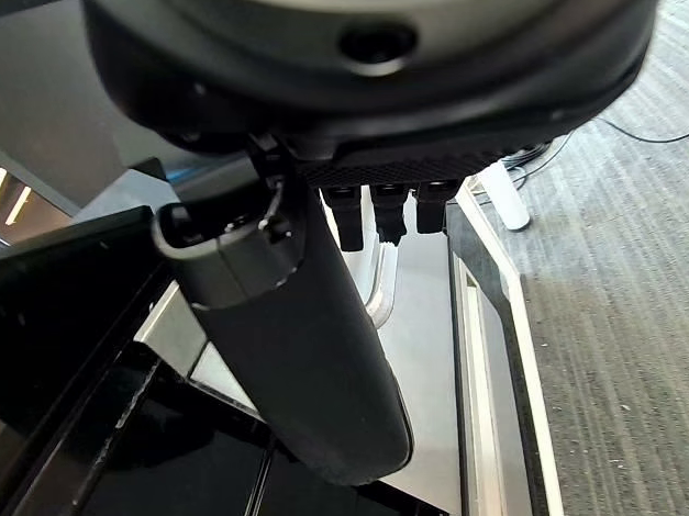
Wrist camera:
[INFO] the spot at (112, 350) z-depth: 0.11 meters
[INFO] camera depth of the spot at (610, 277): 0.73 meters
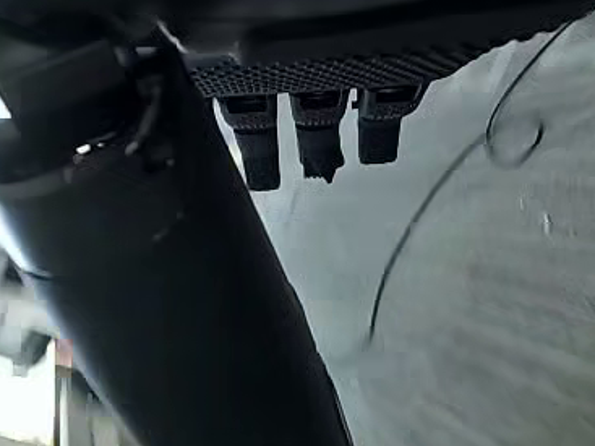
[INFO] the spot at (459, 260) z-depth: 0.94 meters
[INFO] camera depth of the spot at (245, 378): 0.07 meters
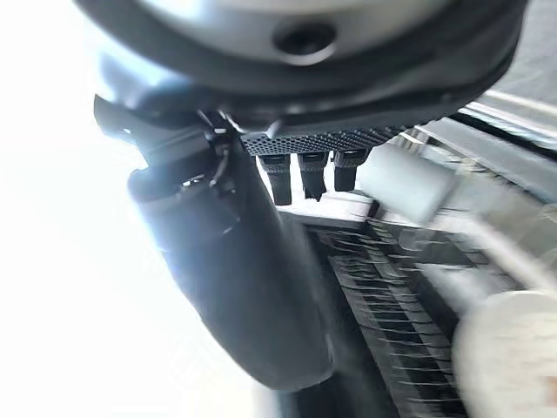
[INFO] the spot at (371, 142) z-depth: 0.08 meters
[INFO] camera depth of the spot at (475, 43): 0.04 meters
